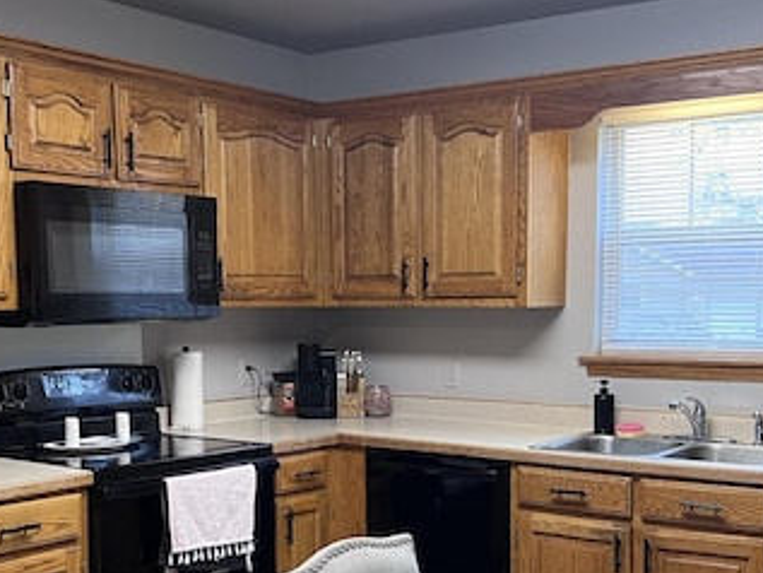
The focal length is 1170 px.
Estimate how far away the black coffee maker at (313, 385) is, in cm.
469.5
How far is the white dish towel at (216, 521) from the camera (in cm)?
359.6
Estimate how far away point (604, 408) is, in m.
4.262
